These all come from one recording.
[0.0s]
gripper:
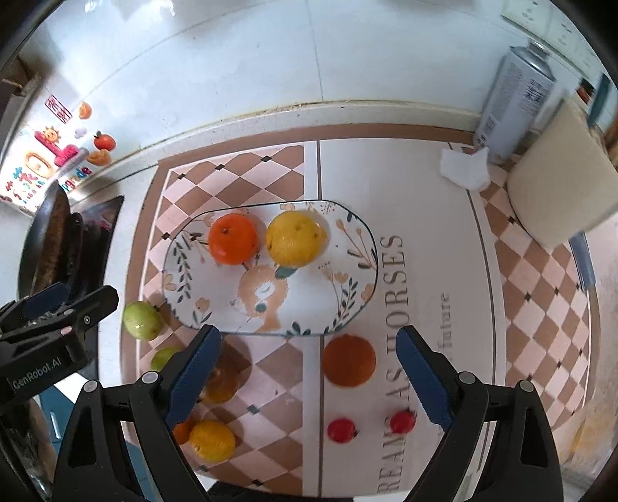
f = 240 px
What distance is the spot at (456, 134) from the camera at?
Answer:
approx. 317 mm
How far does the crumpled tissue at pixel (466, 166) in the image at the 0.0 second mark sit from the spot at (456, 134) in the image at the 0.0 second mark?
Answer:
approx. 91 mm
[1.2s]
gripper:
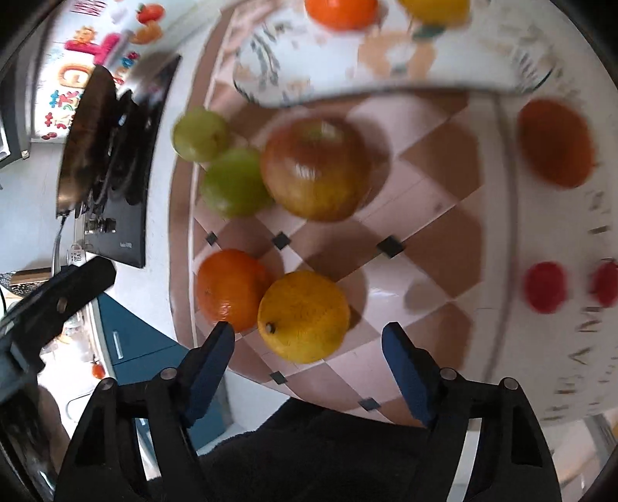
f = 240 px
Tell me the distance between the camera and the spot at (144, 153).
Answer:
approx. 299 mm
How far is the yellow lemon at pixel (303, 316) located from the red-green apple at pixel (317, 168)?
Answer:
approx. 74 mm
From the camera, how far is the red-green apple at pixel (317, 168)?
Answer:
approx. 105 mm
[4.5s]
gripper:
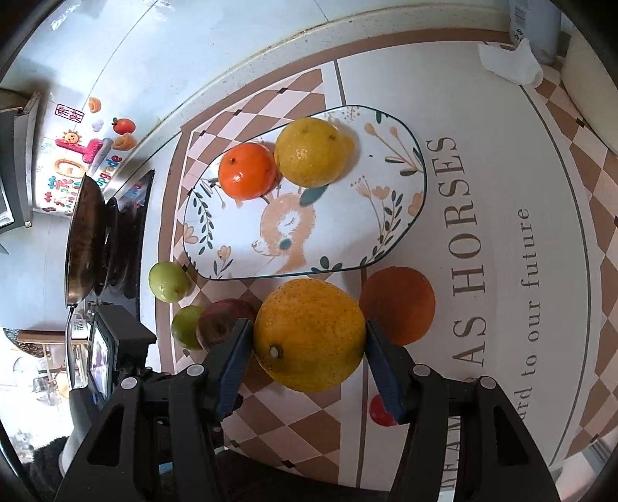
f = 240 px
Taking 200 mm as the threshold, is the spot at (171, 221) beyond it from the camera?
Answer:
yes
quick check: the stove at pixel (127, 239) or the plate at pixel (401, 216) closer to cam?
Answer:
the plate
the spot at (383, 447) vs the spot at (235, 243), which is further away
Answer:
the spot at (235, 243)
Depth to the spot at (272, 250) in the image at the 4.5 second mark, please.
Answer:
approx. 227 mm
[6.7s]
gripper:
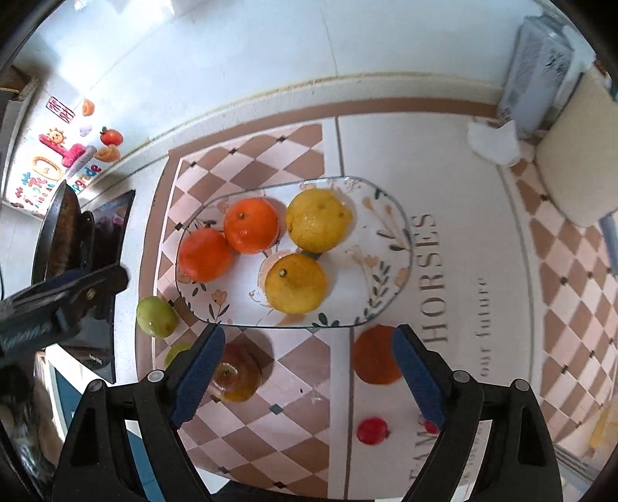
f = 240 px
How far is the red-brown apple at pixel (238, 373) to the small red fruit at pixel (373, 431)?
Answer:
approx. 142 mm
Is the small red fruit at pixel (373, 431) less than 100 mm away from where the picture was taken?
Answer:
no
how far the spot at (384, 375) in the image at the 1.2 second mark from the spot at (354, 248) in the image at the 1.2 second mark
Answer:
approx. 93 mm
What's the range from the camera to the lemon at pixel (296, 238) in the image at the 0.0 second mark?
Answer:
approx. 231 mm
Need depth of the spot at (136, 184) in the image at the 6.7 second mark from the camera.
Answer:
approx. 397 mm
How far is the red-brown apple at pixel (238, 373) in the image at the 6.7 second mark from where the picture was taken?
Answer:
approx. 199 mm
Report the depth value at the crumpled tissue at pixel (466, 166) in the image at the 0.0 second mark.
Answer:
approx. 282 mm
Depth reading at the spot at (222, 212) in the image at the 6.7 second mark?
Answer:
approx. 287 mm
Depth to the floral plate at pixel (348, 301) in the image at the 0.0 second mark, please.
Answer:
approx. 252 mm
